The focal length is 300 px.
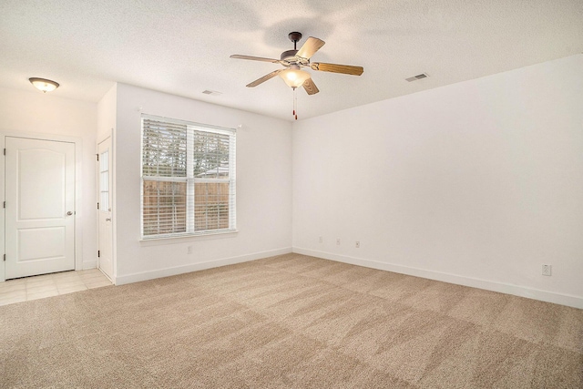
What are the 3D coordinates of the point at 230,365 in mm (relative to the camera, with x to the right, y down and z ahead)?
(-444, 1254, 2197)

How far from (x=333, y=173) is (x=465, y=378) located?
4.00 meters

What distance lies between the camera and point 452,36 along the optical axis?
289cm

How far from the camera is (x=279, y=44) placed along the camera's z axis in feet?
9.94

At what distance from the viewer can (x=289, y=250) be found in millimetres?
6344

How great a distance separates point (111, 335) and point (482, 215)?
4.40 metres

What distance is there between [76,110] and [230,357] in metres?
4.77

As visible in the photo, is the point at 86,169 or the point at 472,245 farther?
the point at 86,169

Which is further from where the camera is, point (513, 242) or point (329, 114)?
point (329, 114)

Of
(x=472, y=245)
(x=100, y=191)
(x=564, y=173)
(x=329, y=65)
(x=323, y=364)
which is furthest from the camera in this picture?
(x=100, y=191)

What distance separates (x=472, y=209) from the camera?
401cm

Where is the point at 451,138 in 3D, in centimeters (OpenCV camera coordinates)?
(224, -79, 420)

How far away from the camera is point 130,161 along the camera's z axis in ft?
13.9

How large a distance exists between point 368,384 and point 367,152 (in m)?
3.83

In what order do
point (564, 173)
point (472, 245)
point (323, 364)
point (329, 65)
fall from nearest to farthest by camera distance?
point (323, 364), point (329, 65), point (564, 173), point (472, 245)

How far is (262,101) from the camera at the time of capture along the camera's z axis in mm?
4953

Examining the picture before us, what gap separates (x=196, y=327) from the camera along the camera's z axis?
282 cm

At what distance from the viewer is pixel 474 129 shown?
3.98 meters

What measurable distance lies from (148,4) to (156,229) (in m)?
3.07

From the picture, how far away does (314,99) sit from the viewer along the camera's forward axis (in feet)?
16.0

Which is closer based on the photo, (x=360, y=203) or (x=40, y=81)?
(x=40, y=81)

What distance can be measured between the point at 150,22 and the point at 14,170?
354 centimetres

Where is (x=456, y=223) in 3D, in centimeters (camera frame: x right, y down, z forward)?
(229, 40, 415)
